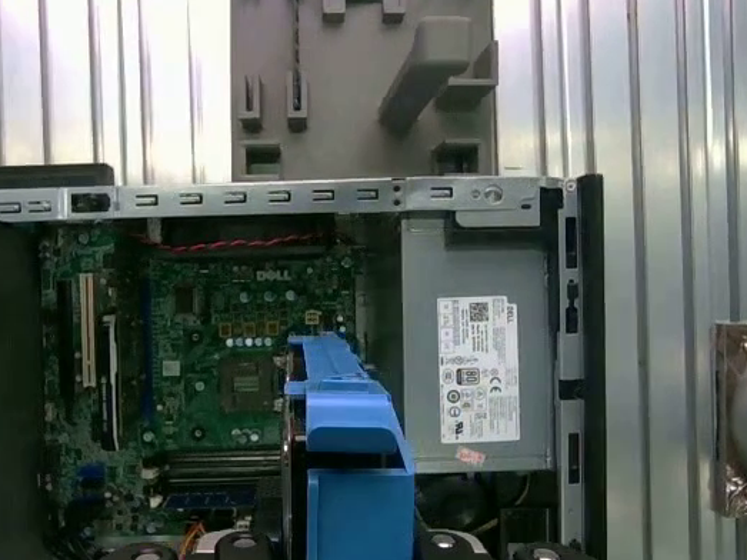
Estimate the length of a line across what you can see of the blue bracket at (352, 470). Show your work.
Actual size ≈ 2.2 cm
Edge pixels: (307, 475), (413, 465)
Size in pixels = √((413 − 307)² + (475 − 465)²) = 106 px
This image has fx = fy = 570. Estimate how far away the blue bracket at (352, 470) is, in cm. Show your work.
Distance = focal length × actual size / size in pixels = 570 × 2.2 / 106 = 11.8 cm
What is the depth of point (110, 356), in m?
0.369
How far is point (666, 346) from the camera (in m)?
0.462
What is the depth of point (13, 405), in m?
0.371
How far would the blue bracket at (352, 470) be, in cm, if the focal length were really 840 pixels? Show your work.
Distance = focal length × actual size / size in pixels = 840 × 2.2 / 106 = 17.4 cm
